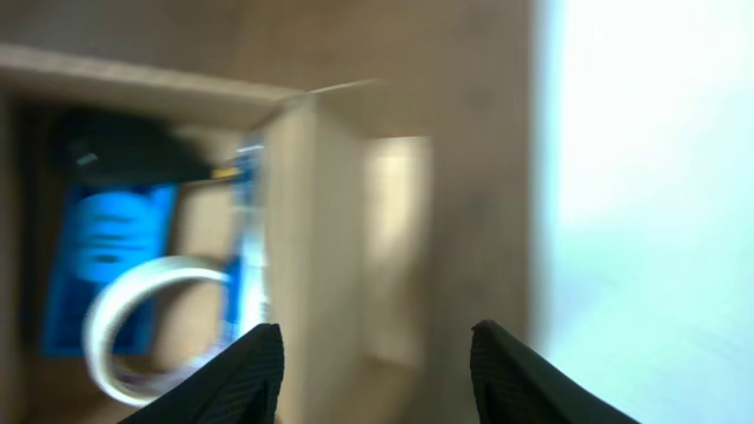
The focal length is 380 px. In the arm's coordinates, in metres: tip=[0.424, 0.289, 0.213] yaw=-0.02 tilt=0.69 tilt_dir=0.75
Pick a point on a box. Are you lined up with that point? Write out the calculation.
Box: at (346, 190)
Where the gripper would land if lowered straight down: (233, 269)
Gap right in the picture: about 0.099 m
Gap up in the picture: about 0.059 m
Picture right, in the arm's axes = (cos(yaw), sin(yaw)) = (cos(-0.02), sin(-0.02)) = (1.000, -0.020)
Picture up, in the arm's axes = (-sin(yaw), cos(yaw)) = (0.020, 1.000)
Move = gap right * picture right + gap up * picture up = 0.099 * (1.000, -0.020) + 0.059 * (0.020, 1.000) = (0.100, 0.057) m
New position = tip + move = (0.424, 0.289) + (0.100, 0.057) = (0.524, 0.346) m
Length of the move = sqrt(0.100^2 + 0.057^2) = 0.115 m
Lined up (within 0.02 m)? 0.115 >= 0.02, so no
